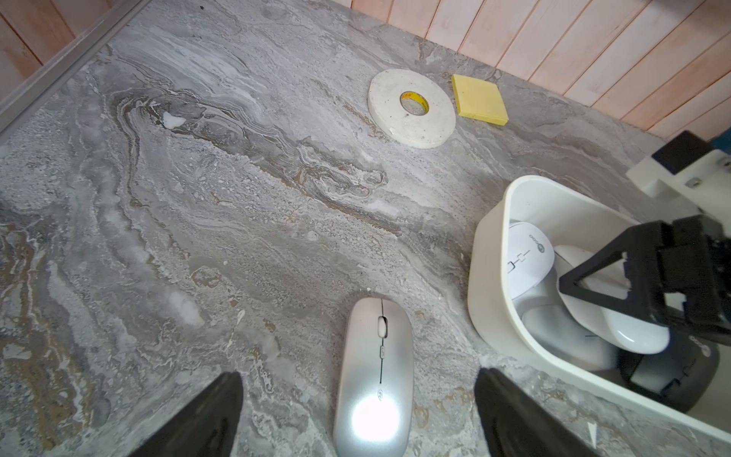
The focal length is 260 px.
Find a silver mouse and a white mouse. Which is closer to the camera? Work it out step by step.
Silver mouse: at (376, 376), depth ≈ 18.2 cm
White mouse: at (617, 324), depth ≈ 20.7 cm
Depths: 18.2 < 20.7
Closer: silver mouse
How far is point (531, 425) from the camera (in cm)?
6.5
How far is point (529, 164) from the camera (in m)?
0.36
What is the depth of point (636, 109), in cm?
47.7
